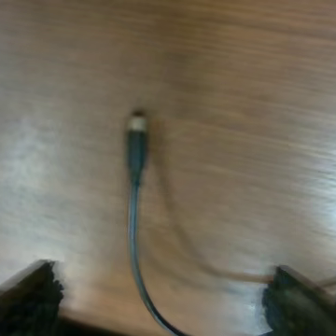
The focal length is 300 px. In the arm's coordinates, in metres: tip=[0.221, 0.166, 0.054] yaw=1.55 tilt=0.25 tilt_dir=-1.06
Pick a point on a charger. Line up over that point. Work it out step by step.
Charger: pixel (138, 153)
Where the gripper would land: (195, 171)
Gap right in the image ≈ -0.027 m
Gap up in the image ≈ 0.009 m
Image right, in the arm's axes = (cos(yaw), sin(yaw)) = (cos(1.55), sin(1.55)) = (0.021, 1.000)
Image up, in the arm's axes = (-sin(yaw), cos(yaw)) = (-1.000, 0.021)
Move = gap right × image right + gap up × image up = -0.027 × (0.021, 1.000) + 0.009 × (-1.000, 0.021) = (-0.010, -0.027) m
New position = tip + move = (0.221, 0.166) + (-0.010, -0.027) = (0.211, 0.139) m
Length of the move = √((-0.010)² + (-0.027)²) = 0.029 m
Lined up already (within 0.02 m)? 0.029 ≥ 0.02, so no
